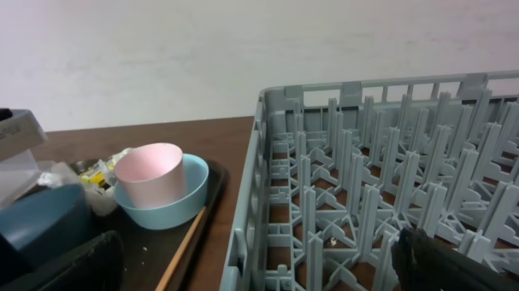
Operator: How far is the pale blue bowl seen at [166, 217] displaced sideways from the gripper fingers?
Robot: left: 10.0 centimeters
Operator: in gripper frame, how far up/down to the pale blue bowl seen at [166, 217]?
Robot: down: 12.5 centimeters
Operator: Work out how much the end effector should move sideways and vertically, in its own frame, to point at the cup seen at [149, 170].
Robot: left: 13.0 centimeters; down: 9.0 centimeters
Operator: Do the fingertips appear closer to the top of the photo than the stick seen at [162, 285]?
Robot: yes
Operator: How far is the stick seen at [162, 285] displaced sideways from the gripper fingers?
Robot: left: 8.8 centimeters
